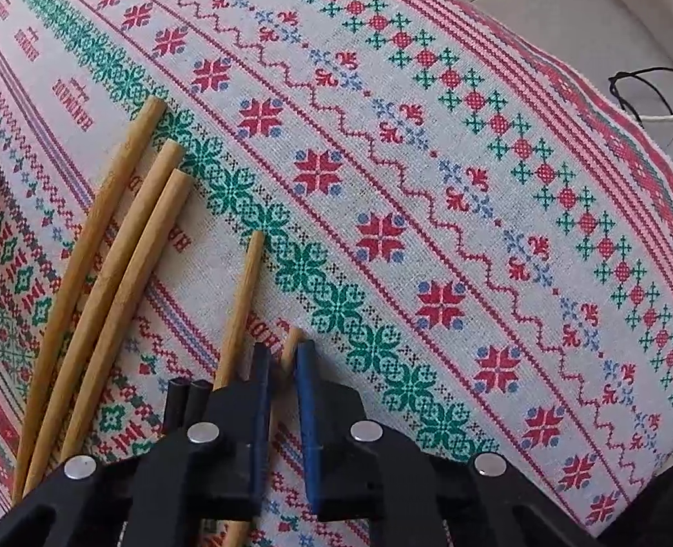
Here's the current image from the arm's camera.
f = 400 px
Depth reading at point x=470, y=60? Roughly is fine. Reply in plain English. -> About 12 centimeters.
Depth reading at point x=487, y=358? Roughly is fine. Reply in plain English. -> About 12 centimeters.
Depth reading at point x=193, y=152? Roughly is fine. Reply in plain English. -> About 13 centimeters.
Depth reading at point x=64, y=259? Roughly is fine. Reply in plain English. -> About 13 centimeters.
Depth reading at point x=518, y=452? Roughly is fine. Reply in plain English. -> About 11 centimeters.
Depth reading at point x=44, y=361? Roughly is fine. Reply in plain English. -> About 12 centimeters.
What depth would a depth sensor at the camera report for point x=121, y=73? Roughly is fine. Reply in plain English. -> Maybe 13 centimeters.
